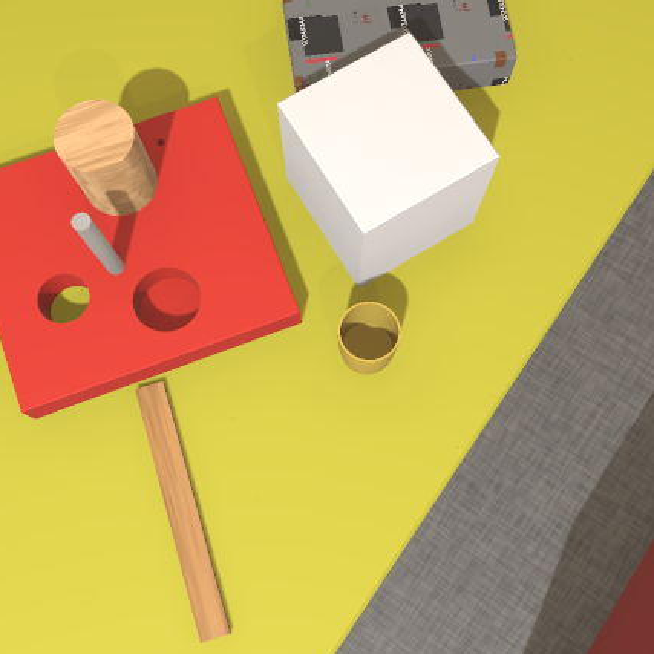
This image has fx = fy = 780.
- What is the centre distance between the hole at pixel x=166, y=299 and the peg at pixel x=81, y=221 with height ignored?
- 3 centimeters
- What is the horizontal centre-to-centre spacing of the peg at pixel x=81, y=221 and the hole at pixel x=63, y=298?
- 3 centimeters
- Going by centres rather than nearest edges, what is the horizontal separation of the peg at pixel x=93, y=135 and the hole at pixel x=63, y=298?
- 7 centimeters
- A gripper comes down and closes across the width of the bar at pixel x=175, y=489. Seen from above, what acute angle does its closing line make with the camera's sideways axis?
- 15°
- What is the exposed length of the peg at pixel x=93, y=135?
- 5 centimeters
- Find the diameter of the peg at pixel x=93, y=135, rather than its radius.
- 4 centimeters
